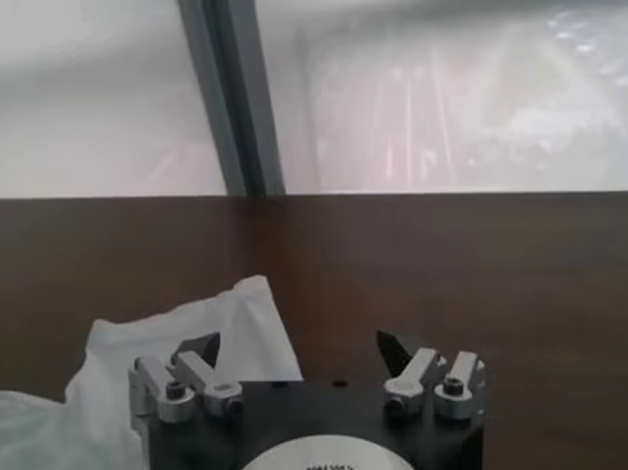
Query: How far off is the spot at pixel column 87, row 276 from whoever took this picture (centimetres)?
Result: 40.1 centimetres
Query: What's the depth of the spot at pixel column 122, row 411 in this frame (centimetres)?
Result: 26.2 centimetres
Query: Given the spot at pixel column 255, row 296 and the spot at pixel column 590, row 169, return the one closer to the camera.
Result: the spot at pixel column 255, row 296
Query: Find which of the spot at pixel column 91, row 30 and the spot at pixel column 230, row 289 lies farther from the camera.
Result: the spot at pixel column 91, row 30
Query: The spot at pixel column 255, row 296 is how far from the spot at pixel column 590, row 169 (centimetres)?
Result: 53.9 centimetres
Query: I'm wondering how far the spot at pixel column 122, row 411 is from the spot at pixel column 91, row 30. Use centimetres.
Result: 57.3 centimetres
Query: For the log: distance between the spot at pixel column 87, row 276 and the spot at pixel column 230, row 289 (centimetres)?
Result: 15.7 centimetres
